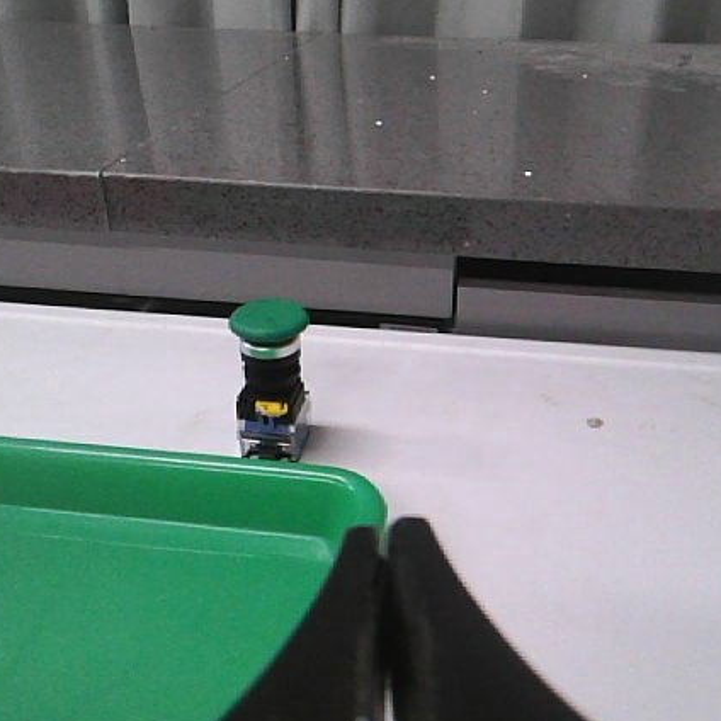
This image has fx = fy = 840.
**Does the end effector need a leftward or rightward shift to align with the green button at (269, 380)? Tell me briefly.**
Left!

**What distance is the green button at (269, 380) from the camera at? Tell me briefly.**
It's roughly 40 centimetres from the lens.

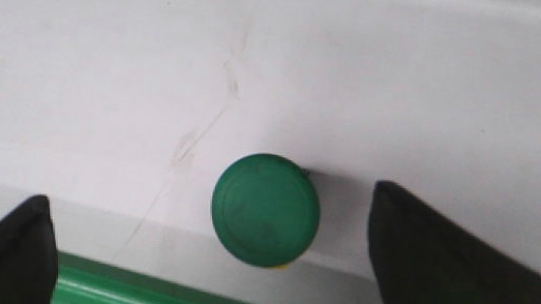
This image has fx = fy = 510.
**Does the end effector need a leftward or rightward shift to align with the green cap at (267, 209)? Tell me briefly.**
Right!

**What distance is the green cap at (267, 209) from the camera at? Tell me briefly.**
It's roughly 18 centimetres from the lens.

